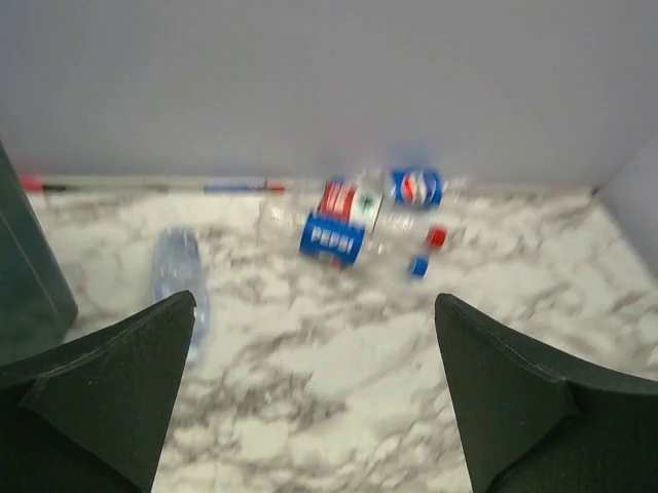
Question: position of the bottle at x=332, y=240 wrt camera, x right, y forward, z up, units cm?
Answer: (0.0, 51.8, 1.4)

